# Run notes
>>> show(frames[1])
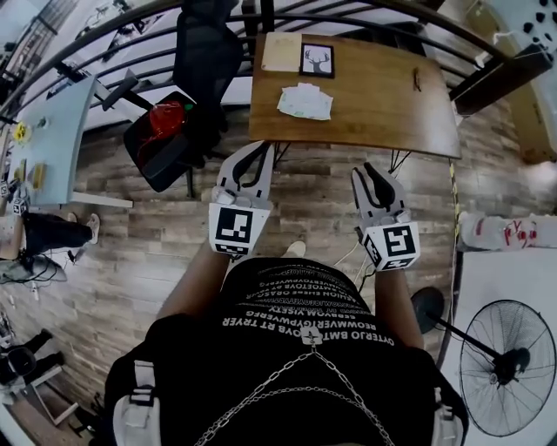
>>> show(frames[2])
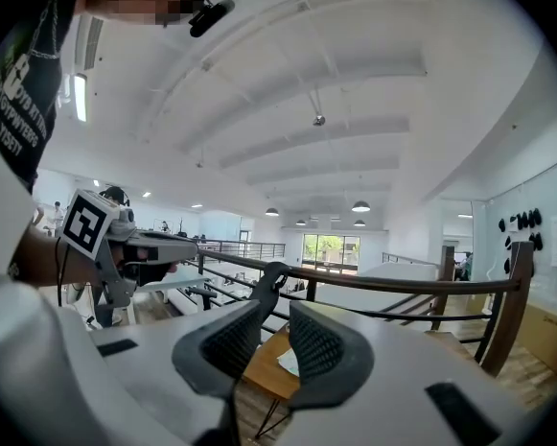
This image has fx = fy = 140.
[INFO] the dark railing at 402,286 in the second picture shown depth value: 2.1 feet
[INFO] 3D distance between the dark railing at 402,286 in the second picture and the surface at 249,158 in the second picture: 14.4 feet
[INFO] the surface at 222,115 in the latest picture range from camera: 8.2 feet
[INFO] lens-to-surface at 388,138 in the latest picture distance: 8.5 feet
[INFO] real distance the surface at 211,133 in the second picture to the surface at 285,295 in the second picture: 11.7 feet
